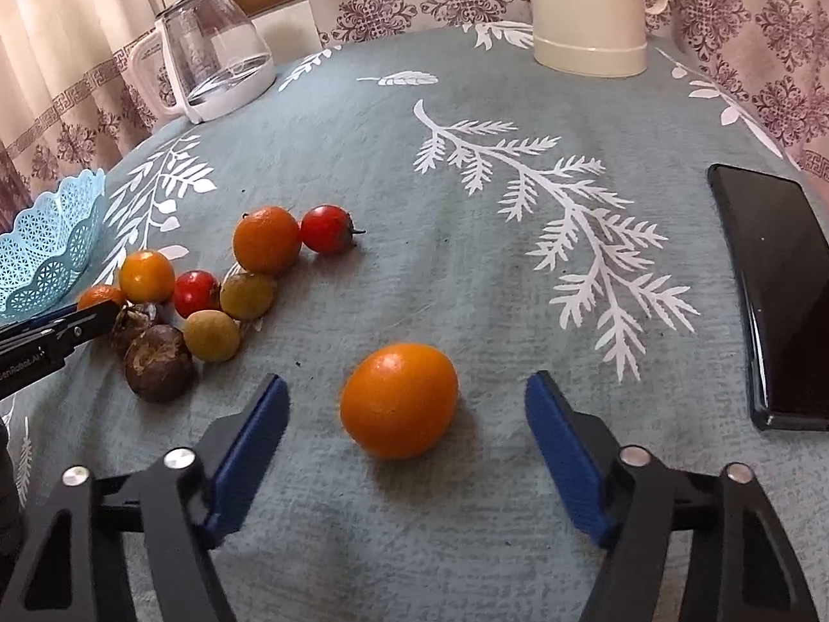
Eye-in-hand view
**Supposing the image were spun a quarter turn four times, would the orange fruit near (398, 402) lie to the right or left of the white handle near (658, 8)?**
left

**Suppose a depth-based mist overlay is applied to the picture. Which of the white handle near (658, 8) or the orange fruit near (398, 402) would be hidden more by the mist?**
the white handle

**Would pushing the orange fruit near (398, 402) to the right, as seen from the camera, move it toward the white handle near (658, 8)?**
yes

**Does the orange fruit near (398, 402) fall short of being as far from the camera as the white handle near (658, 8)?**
yes

